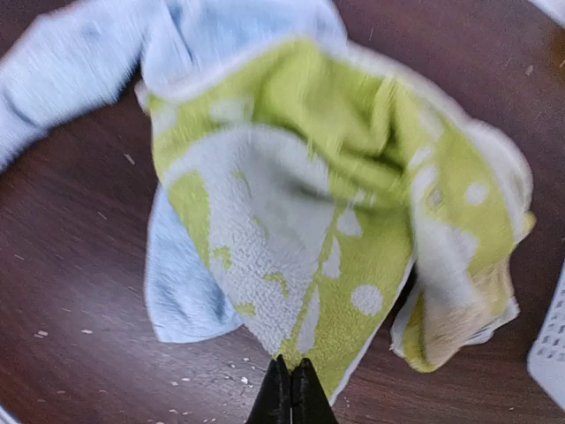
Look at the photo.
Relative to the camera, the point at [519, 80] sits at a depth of 23.1 centimeters.
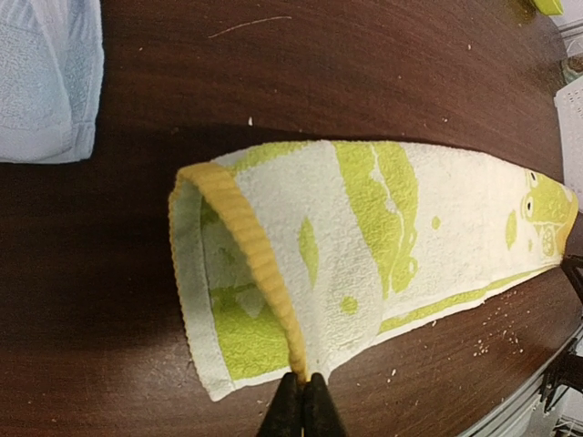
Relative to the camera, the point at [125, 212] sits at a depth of 12.7 centimeters.
